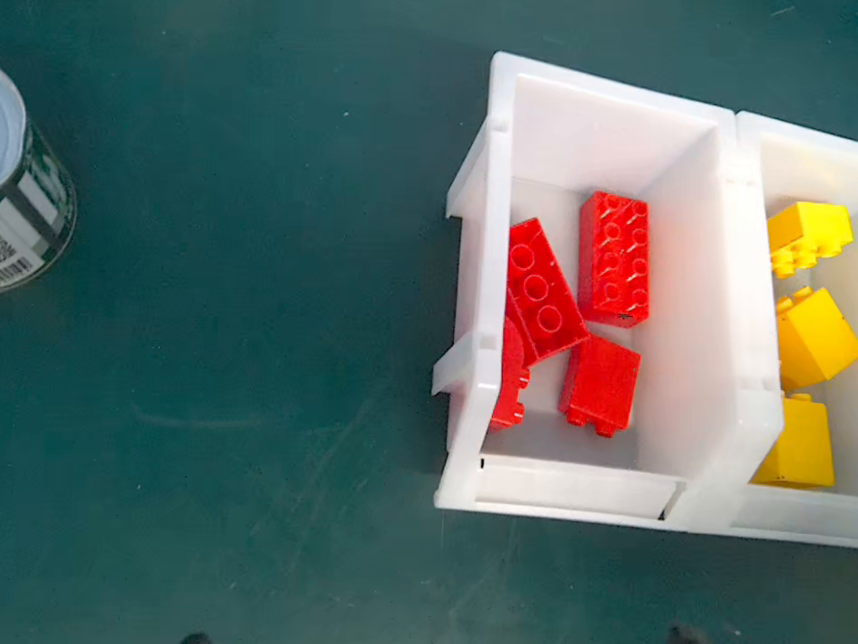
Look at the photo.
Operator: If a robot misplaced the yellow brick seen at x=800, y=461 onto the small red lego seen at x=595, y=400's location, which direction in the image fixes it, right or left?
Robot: right
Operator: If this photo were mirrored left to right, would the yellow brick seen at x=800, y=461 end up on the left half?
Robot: yes
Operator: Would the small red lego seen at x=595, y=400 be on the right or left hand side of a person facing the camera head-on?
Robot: left
